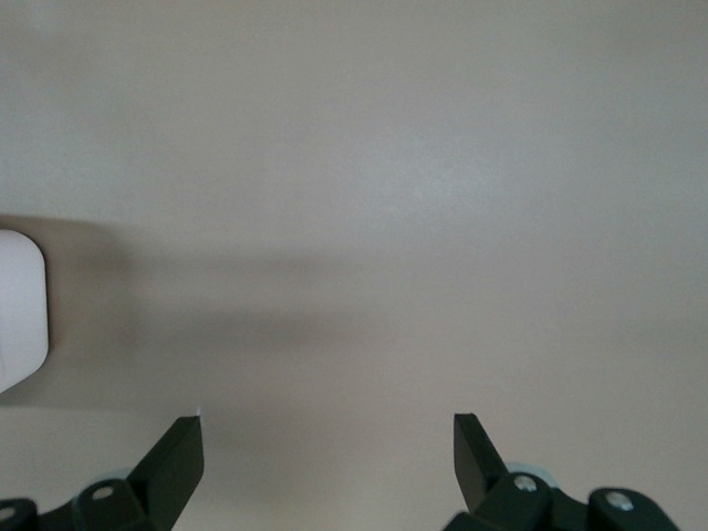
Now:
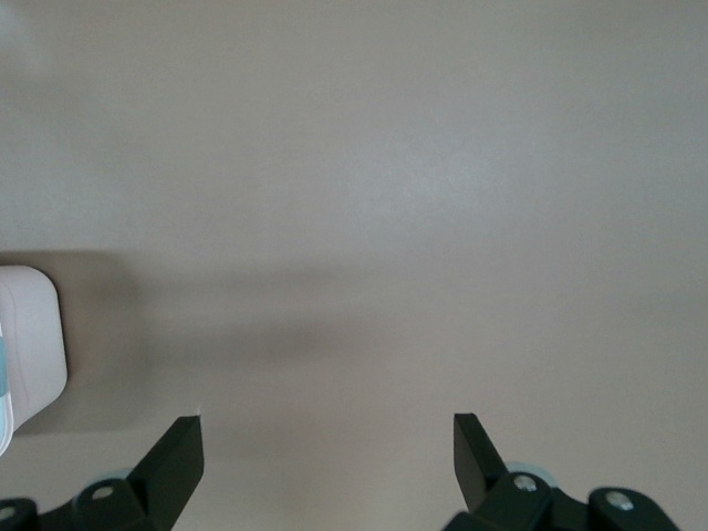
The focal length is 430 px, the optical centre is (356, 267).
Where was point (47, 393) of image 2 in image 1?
[25, 365]
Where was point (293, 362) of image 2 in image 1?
[285, 355]
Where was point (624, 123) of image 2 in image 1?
[646, 143]
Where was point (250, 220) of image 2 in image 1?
[254, 205]
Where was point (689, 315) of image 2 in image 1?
[689, 344]
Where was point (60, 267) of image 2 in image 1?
[50, 234]
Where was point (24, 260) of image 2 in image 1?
[13, 224]
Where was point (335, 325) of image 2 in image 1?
[332, 321]
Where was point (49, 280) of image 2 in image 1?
[37, 247]
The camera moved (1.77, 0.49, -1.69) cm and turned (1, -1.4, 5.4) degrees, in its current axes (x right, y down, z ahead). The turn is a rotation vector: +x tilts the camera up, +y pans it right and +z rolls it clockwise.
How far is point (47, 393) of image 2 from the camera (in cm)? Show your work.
Same point in image 1: (25, 365)
Lens distortion: small
Without the rotation = (25, 365) rotated by (-1, 1.4, -5.4) degrees = (51, 401)
Disparity in y = 401 - 393 = 8 px, too small to triangulate
Estimated depth ~ 55.0 cm
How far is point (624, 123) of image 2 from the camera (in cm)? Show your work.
Same point in image 1: (646, 143)
Lens distortion: small
Without the rotation = (646, 143) rotated by (-1, 1.4, -5.4) degrees = (647, 122)
Disparity in x = 647 - 624 = 23 px
Pixels from centre = 647 - 356 = 291 px
Depth = (focal length * move right - pixels from centre * move ahead) / disparity = (430 * 1.77 - 291 * (-1.69)) / 23 = (761.1 - (-491.79)) / 23 = 1252.89 / 23 = 54.5 cm
